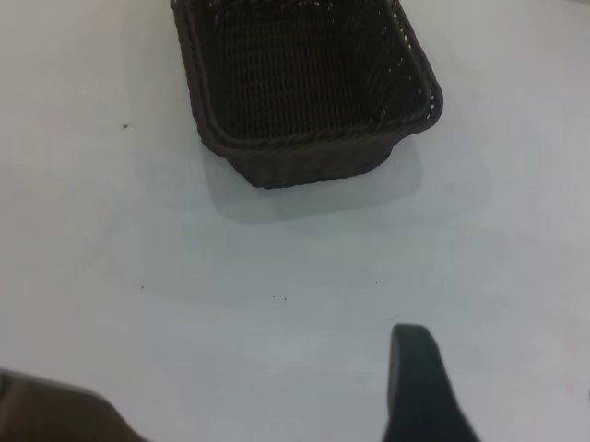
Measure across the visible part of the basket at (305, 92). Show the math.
True size ~ 20.2 cm
Edges: (189, 94), (442, 94)
Size in pixels = 442 - 189 = 253 px
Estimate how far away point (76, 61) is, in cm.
56.8
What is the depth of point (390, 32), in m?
0.502
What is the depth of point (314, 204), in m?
0.502
